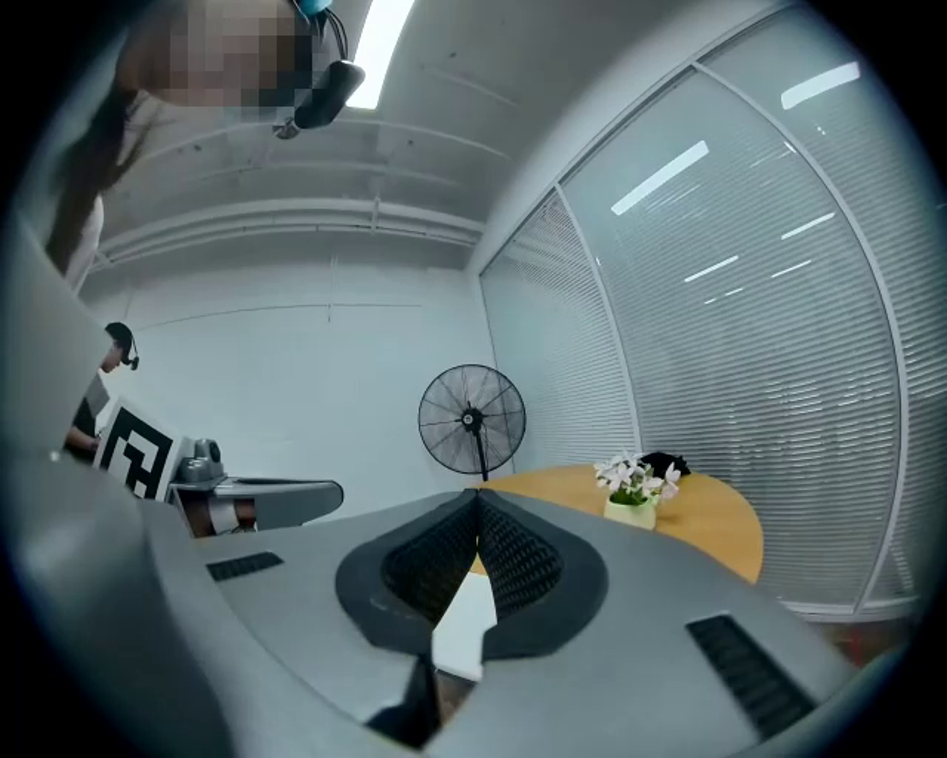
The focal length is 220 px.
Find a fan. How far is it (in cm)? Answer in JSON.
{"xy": [471, 415], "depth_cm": 159.1}
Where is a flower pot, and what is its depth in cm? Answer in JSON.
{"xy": [642, 517], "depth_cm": 37.4}
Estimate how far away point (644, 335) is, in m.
0.851
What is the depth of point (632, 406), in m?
0.909
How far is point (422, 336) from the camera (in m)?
1.991
